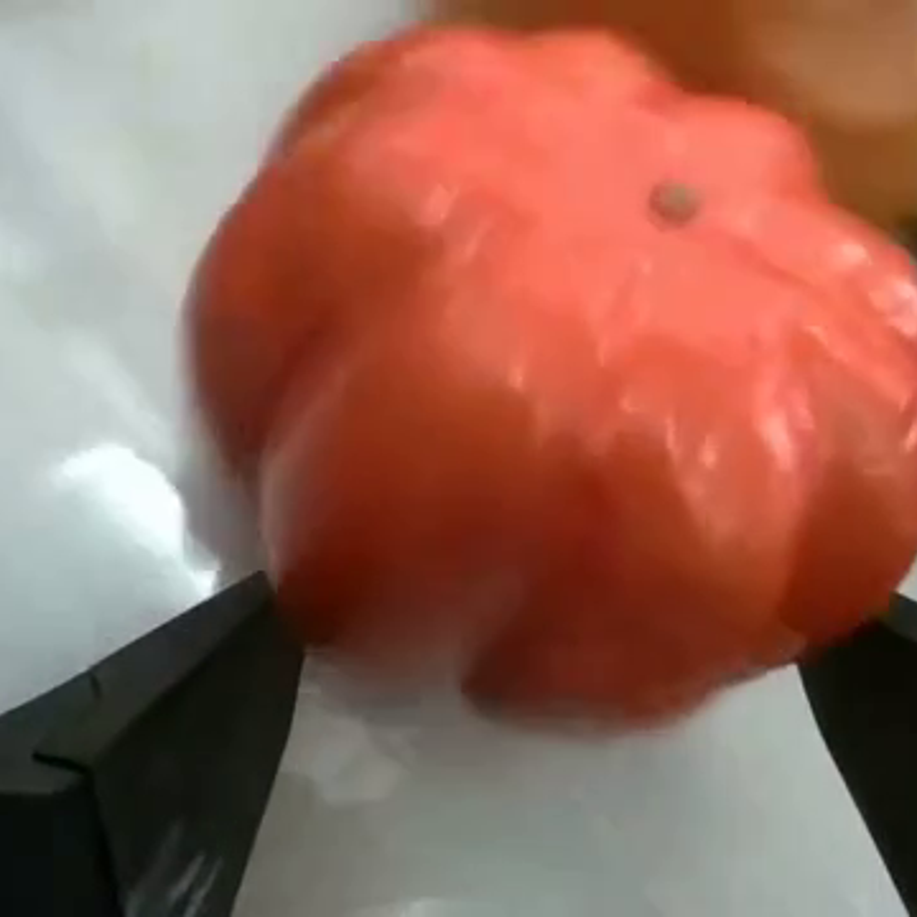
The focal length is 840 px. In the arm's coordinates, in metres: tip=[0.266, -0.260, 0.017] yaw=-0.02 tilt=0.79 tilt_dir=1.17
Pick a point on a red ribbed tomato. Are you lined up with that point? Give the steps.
Red ribbed tomato: at (576, 408)
Going straight down, the gripper lands at: (548, 604)
Offset right in the picture ≈ -0.018 m, after correcting for the viewing angle (in raw pixels, the point is right of the landing spot)
Offset up in the picture ≈ 0.008 m
Picture right, in the arm's axes = (cos(yaw), sin(yaw)) = (cos(-0.02), sin(-0.02)) = (1.000, -0.020)
Picture up, in the arm's axes = (-sin(yaw), cos(yaw)) = (0.020, 1.000)
Move = offset right * picture right + offset up * picture up = -0.018 * (1.000, -0.020) + 0.008 * (0.020, 1.000) = (-0.018, 0.008) m
Target = tip + move = (0.266, -0.260) + (-0.018, 0.008) = (0.248, -0.252) m
Length of the move = sqrt((-0.018)^2 + 0.008^2) = 0.01970 m
Lined up (within 0.02 m)? 0.01970 < 0.02, so yes
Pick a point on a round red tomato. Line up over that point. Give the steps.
Round red tomato: at (576, 472)
Going straight down, the gripper lands at: (548, 604)
Offset right in the picture ≈ -0.018 m, after correcting for the viewing angle (in raw pixels, the point is right of the landing spot)
Offset up in the picture ≈ 0.003 m
Picture right, in the arm's axes = (cos(yaw), sin(yaw)) = (cos(-0.02), sin(-0.02)) = (1.000, -0.020)
Picture up, in the arm's axes = (-sin(yaw), cos(yaw)) = (0.020, 1.000)
Move = offset right * picture right + offset up * picture up = -0.018 * (1.000, -0.020) + 0.003 * (0.020, 1.000) = (-0.018, 0.003) m
Target = tip + move = (0.266, -0.260) + (-0.018, 0.003) = (0.248, -0.257) m
Length of the move = sqrt((-0.018)^2 + 0.003^2) = 0.018 m
Lined up already (within 0.02 m)? 0.018 < 0.02, so yes
